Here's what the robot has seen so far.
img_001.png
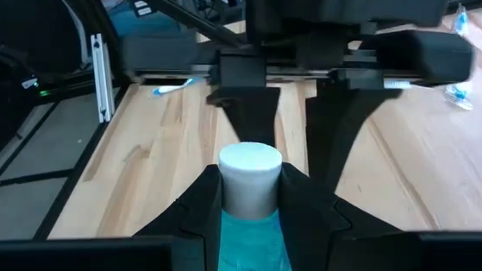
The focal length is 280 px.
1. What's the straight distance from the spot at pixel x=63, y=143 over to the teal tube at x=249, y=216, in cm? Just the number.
226.4
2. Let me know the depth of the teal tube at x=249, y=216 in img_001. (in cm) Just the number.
9.6
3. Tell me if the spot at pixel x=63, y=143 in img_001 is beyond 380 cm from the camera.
no
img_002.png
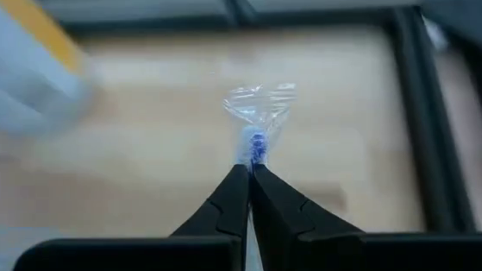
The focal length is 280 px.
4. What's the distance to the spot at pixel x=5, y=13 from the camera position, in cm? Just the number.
16.5
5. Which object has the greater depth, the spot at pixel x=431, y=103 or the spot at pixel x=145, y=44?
spot at pixel x=145, y=44
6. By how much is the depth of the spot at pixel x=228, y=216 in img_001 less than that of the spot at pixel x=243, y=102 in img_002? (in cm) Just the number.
12.0
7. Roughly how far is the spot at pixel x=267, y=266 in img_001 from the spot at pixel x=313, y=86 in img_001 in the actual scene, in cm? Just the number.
33.1
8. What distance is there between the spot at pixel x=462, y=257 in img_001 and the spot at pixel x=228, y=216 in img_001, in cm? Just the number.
6.9
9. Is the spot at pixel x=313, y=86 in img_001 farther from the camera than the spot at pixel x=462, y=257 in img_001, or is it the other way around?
spot at pixel x=313, y=86 in img_001
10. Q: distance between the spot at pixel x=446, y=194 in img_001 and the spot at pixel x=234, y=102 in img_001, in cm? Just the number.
21.2
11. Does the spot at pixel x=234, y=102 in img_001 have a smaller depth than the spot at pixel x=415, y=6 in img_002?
yes
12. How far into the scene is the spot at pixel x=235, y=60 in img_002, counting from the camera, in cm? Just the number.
22.8
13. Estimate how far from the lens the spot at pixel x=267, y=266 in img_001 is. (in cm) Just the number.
10.1
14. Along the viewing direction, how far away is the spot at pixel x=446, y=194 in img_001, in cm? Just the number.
24.3
